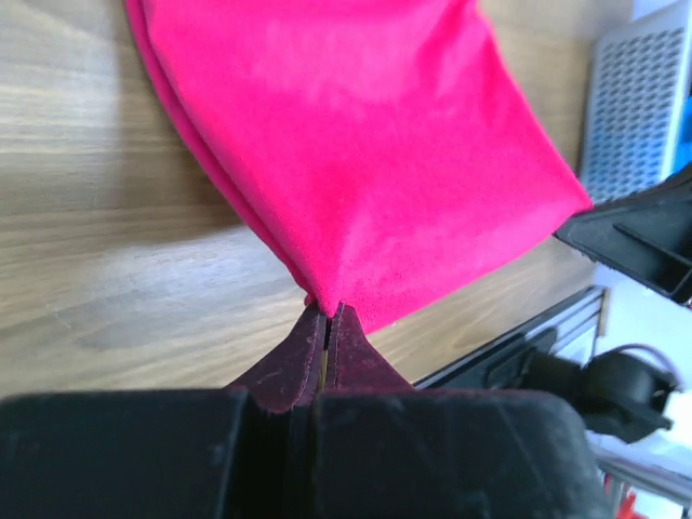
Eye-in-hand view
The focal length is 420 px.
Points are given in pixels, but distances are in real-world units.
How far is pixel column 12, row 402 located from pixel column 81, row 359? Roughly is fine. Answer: approximately 18 centimetres
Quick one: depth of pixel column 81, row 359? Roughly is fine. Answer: approximately 18 centimetres
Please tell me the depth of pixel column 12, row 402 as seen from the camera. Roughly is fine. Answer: approximately 3 centimetres
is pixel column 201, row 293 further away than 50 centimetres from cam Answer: no
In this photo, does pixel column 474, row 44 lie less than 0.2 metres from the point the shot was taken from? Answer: no
